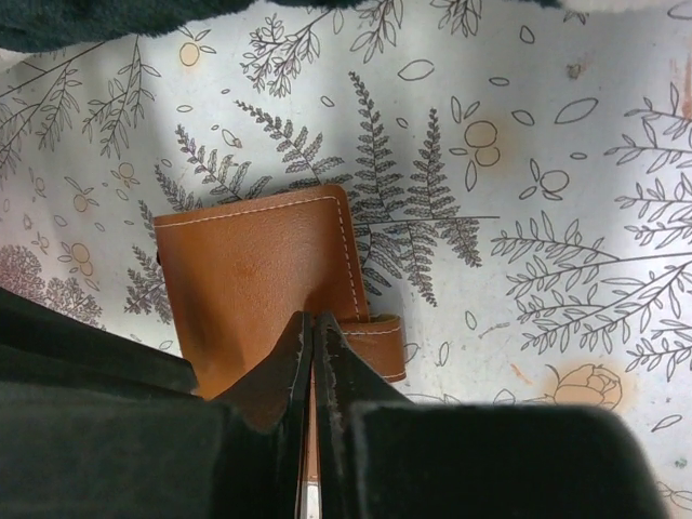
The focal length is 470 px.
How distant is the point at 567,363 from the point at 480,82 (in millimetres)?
87

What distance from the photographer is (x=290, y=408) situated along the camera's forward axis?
74 mm

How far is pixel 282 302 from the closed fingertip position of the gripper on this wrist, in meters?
0.013

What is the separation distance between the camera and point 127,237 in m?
0.198

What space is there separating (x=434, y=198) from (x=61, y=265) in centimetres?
18.2

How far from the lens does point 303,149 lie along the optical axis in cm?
15.9

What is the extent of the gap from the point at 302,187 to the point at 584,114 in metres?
0.087

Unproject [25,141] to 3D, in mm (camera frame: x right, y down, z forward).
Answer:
(-149, -55, 207)

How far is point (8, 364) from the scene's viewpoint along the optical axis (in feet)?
0.360

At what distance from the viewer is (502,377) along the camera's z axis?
154mm

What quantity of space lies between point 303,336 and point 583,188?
0.285ft

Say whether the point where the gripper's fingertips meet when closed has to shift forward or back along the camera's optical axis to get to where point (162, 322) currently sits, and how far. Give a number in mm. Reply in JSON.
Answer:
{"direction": "forward", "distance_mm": 54}

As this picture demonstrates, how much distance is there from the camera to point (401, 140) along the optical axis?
0.482ft

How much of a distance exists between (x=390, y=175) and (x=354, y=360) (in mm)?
71

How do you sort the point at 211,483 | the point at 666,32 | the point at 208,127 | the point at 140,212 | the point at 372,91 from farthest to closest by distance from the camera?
1. the point at 140,212
2. the point at 208,127
3. the point at 372,91
4. the point at 666,32
5. the point at 211,483

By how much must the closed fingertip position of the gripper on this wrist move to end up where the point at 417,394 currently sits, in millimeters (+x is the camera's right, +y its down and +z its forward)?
(35, 27, 17)

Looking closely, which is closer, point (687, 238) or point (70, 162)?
point (687, 238)

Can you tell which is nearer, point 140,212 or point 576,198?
point 576,198

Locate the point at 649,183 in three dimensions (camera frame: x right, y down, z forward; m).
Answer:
(0.079, -0.020, 0.127)

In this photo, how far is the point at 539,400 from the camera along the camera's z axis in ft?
0.496

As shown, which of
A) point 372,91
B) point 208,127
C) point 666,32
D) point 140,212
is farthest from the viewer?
point 140,212

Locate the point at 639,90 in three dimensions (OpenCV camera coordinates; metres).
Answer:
(0.074, -0.043, 0.123)

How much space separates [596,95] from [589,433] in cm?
11.9

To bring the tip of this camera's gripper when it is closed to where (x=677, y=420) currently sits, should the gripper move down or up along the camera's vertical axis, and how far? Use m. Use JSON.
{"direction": "down", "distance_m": 0.026}

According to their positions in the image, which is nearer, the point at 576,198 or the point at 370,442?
the point at 370,442

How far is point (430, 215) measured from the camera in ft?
0.489

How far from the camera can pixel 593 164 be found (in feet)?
0.428
